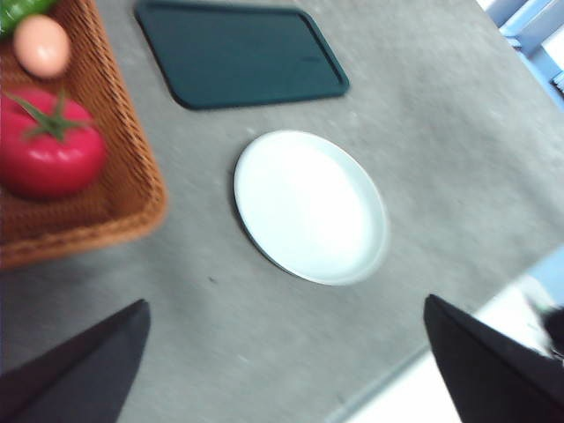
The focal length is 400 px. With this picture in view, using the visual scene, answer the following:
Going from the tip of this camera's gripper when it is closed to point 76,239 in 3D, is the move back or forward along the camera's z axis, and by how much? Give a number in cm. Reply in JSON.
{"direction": "forward", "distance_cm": 14.9}

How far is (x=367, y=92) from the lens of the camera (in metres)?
0.610

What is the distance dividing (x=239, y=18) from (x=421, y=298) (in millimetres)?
438

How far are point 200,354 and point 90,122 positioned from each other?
20.4 centimetres

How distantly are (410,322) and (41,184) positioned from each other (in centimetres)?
37.4

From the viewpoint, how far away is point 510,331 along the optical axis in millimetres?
501

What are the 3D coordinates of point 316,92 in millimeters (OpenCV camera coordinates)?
(39, -165, 550)

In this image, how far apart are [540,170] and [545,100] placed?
0.258m

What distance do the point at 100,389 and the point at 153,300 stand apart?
25.1cm

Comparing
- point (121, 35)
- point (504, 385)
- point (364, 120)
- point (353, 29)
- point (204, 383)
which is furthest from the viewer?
point (353, 29)

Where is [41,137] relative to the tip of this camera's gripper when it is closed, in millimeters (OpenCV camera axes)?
(-170, -80, 153)

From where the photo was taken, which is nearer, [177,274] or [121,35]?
[177,274]

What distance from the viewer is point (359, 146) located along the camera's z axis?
54.5cm

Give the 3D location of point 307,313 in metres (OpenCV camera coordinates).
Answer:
(0.018, 0.100, 0.393)

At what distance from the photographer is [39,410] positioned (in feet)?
0.251

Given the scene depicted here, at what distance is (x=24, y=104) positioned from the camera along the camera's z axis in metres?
0.275

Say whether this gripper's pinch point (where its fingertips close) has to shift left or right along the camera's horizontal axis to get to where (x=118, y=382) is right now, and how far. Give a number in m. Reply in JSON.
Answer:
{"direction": "left", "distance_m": 0.045}

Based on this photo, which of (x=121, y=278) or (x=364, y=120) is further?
(x=364, y=120)

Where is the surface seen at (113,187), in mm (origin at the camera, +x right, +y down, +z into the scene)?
(-149, -21, 341)

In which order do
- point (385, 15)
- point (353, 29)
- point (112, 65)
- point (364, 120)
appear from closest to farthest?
point (112, 65) < point (364, 120) < point (353, 29) < point (385, 15)

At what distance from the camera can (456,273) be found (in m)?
0.512

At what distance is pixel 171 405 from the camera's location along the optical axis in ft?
1.006

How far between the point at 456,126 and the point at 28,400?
0.713 metres

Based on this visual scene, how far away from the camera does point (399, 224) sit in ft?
1.667

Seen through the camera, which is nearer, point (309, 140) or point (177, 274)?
point (177, 274)

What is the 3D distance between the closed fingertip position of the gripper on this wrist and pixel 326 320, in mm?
289

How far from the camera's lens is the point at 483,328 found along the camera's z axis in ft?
0.323
